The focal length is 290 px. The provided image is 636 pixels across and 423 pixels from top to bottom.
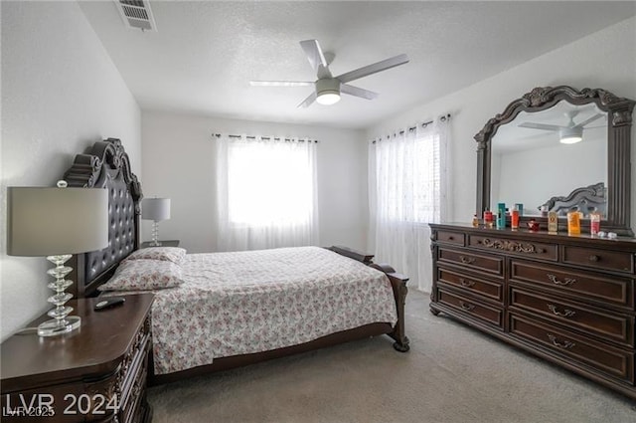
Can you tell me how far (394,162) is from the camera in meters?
4.66

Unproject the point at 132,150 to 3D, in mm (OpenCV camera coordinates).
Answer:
(-2328, -761, 3660)

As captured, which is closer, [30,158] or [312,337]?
[30,158]

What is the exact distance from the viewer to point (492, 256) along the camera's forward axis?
2.68 meters

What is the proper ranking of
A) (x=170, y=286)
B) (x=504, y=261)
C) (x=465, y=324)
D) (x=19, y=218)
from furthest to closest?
(x=465, y=324), (x=504, y=261), (x=170, y=286), (x=19, y=218)

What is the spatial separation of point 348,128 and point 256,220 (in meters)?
2.39

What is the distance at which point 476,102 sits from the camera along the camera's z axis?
340 cm

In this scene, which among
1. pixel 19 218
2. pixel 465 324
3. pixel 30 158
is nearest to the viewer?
pixel 19 218

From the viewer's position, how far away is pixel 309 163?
5.02 m

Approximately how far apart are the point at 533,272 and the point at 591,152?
1.12 m

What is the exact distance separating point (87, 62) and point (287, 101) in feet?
7.07

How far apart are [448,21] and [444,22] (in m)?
0.03

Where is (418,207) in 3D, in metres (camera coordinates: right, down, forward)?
(1.46, -0.06, 4.21)

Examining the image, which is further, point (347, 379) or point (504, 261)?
point (504, 261)

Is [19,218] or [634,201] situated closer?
[19,218]

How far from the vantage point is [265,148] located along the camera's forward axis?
4762 mm

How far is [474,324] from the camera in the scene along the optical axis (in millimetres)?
2836

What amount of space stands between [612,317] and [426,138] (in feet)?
9.08

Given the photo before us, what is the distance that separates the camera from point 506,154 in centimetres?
307

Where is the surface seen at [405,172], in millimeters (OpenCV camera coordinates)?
(1318, -581, 4367)

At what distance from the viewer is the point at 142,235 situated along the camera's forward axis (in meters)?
4.24

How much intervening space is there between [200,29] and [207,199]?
2.72 meters

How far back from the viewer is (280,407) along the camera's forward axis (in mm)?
1860
